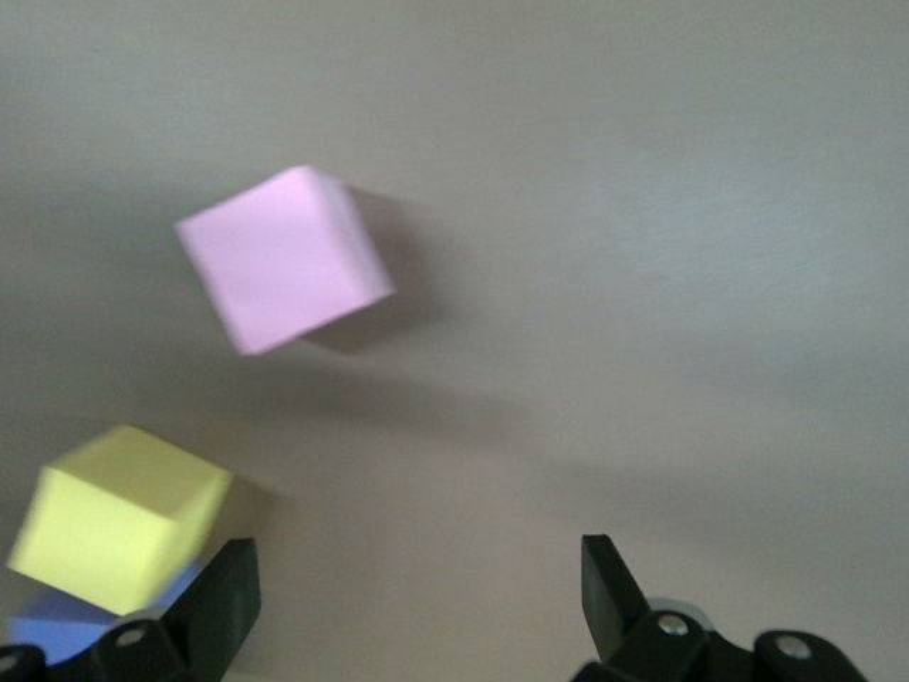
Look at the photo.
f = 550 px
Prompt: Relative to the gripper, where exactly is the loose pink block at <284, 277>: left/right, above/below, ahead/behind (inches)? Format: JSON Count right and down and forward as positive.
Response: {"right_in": -2.4, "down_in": -3.1, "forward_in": 3.1}

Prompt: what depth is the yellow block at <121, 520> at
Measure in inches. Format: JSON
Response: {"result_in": 10.0}

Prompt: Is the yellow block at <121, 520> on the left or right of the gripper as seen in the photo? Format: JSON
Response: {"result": "left"}

